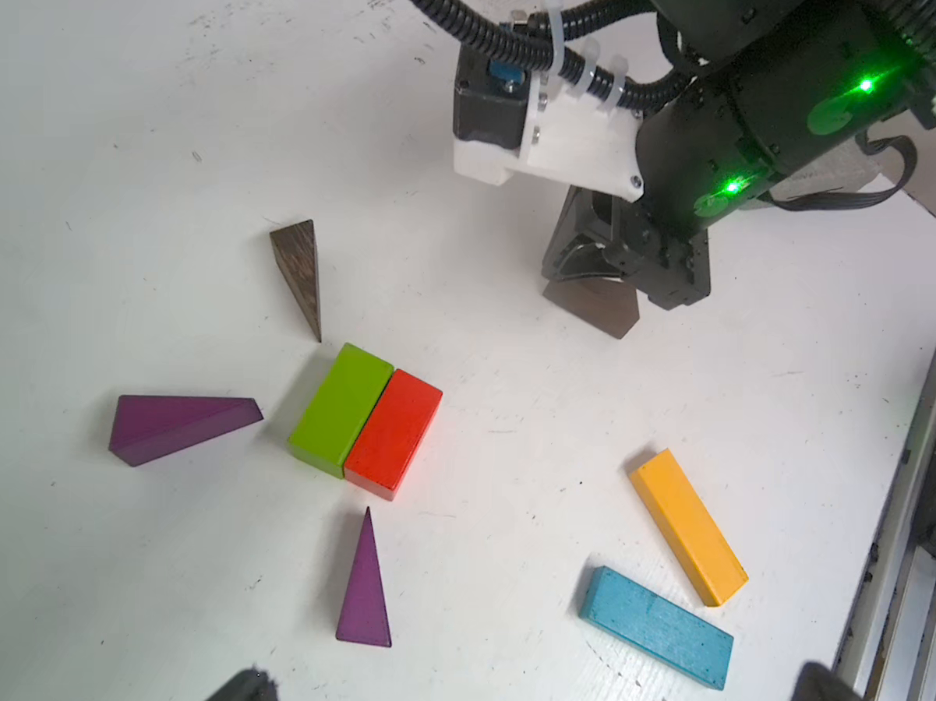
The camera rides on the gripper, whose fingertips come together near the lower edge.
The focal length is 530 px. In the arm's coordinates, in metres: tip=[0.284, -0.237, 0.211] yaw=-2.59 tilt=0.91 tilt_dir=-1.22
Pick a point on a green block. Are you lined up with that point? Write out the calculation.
Green block: at (322, 439)
Going straight down, the gripper lands at: (438, 662)
Offset right in the image ~ -0.069 m
Offset up in the image ~ 0.098 m
Image right, in the arm's axes = (cos(yaw), sin(yaw)) = (cos(-2.59), sin(-2.59)) = (-0.852, -0.524)
Image up, in the arm's axes = (-sin(yaw), cos(yaw)) = (0.524, -0.852)
Move = offset right * image right + offset up * image up = -0.069 * (-0.852, -0.524) + 0.098 * (0.524, -0.852) = (0.110, -0.047) m
Goal = tip + move = (0.284, -0.237) + (0.110, -0.047) = (0.394, -0.284) m
Distance to move = sqrt(0.110**2 + (-0.047)**2) = 0.120 m
Lined up (within 0.02 m)? 0.120 >= 0.02, so no
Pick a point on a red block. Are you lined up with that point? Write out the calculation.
Red block: at (400, 420)
Going straight down, the gripper lands at: (438, 662)
Offset right in the image ~ -0.032 m
Offset up in the image ~ 0.111 m
Image right, in the arm's axes = (cos(yaw), sin(yaw)) = (cos(-2.59), sin(-2.59)) = (-0.852, -0.524)
Image up, in the arm's axes = (-sin(yaw), cos(yaw)) = (0.524, -0.852)
Move = offset right * image right + offset up * image up = -0.032 * (-0.852, -0.524) + 0.111 * (0.524, -0.852) = (0.085, -0.078) m
Goal = tip + move = (0.284, -0.237) + (0.085, -0.078) = (0.369, -0.315) m
Distance to move = sqrt(0.085**2 + (-0.078)**2) = 0.115 m
Lined up (within 0.02 m)? 0.115 >= 0.02, so no
